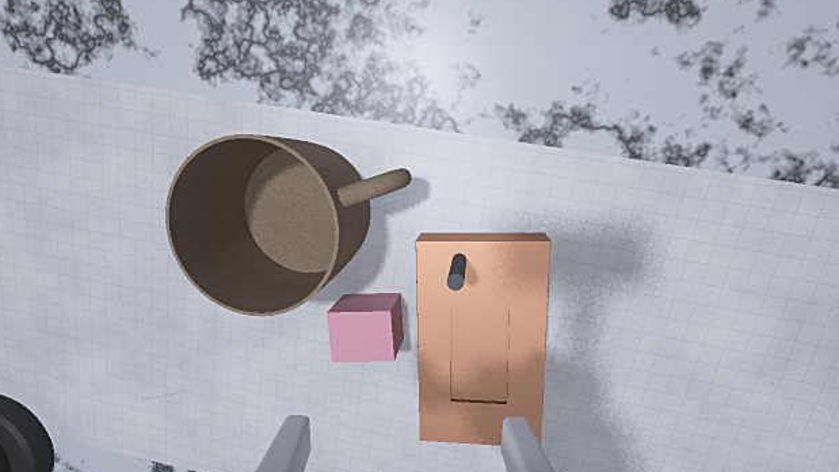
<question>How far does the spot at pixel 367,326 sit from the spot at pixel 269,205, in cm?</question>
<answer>10.1 centimetres</answer>
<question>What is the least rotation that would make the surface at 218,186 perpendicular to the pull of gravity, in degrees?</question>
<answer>88 deg</answer>
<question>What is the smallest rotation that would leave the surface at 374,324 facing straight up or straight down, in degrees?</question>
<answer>0 deg</answer>
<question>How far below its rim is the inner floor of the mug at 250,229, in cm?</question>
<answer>7.5 centimetres</answer>
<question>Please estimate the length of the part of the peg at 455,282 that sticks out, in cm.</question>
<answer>4.8 centimetres</answer>
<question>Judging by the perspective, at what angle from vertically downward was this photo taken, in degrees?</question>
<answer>12 deg</answer>
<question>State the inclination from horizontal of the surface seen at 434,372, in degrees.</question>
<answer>0 deg</answer>
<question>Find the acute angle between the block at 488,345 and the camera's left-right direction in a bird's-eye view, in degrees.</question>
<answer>89 deg</answer>
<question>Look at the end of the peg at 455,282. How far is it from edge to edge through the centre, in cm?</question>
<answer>0.8 centimetres</answer>
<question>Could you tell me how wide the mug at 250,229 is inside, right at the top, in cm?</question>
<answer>8.4 centimetres</answer>
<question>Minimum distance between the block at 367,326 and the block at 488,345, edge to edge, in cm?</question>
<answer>1.2 centimetres</answer>
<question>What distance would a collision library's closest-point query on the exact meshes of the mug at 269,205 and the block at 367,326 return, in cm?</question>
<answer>1.6 centimetres</answer>
